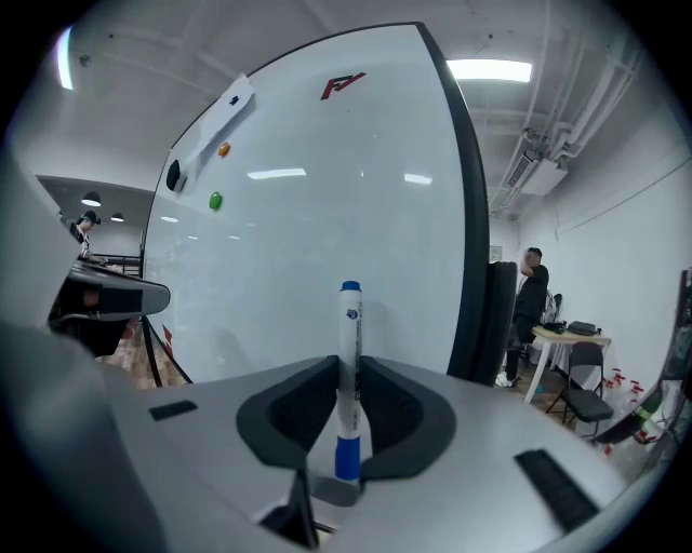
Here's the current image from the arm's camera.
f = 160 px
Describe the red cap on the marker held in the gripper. The marker's cap is blue, not red.
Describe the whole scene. A gripper with dark jaws holds a marker upright in front of a large whiteboard, seen through a fisheye lens. The room has white walls and bright ceiling lights, with one person in the background on each side of the board. On the right, there is a light-topped table with a dark chair beside it.
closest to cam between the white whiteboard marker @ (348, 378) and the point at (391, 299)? the white whiteboard marker @ (348, 378)
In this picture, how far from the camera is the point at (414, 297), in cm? about 12.7 cm
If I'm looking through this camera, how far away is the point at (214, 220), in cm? about 22.1 cm
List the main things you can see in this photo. In view are a whiteboard with magnets and a sheet of paper, a marker in a gripper, two people, a table, a dark chair and ceiling lights.
